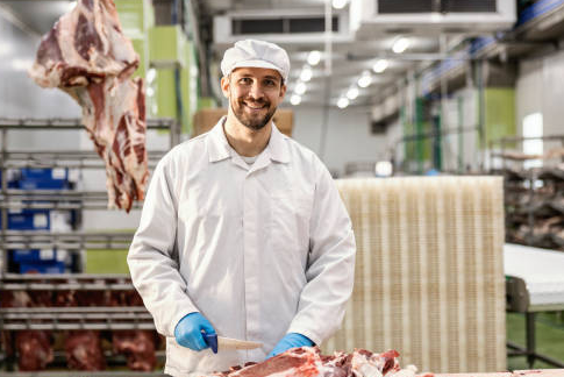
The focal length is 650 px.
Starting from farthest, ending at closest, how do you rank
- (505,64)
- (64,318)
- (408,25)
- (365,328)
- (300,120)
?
1. (300,120)
2. (505,64)
3. (408,25)
4. (64,318)
5. (365,328)

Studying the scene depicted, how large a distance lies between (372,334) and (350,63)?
586 inches

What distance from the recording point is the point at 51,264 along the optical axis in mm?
6287

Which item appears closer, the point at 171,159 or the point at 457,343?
the point at 171,159

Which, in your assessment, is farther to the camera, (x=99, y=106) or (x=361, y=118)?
(x=361, y=118)

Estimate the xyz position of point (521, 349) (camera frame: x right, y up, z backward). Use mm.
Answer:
(1799, -1210, -4890)

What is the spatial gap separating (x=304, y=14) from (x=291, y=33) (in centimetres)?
44

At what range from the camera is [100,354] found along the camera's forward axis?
4.42 metres

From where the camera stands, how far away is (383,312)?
3.25 meters

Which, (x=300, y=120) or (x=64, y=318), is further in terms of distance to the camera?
(x=300, y=120)

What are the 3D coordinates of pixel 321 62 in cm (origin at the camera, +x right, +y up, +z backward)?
(100, 319, -1660)

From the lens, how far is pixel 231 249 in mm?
2184

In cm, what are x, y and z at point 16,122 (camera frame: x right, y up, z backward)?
(-173, 43, -426)

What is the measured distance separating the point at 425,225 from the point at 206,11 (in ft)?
33.0

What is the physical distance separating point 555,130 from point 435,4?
4.50 meters

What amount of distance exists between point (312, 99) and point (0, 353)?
1967cm

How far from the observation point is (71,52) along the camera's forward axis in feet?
11.1

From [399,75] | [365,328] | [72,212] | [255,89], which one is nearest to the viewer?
[255,89]

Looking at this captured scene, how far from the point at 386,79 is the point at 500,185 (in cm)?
1821

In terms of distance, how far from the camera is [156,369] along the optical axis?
468 centimetres

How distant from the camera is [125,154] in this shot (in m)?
3.53

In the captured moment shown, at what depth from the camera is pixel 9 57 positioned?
1169cm

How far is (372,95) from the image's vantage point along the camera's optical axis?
24591 millimetres
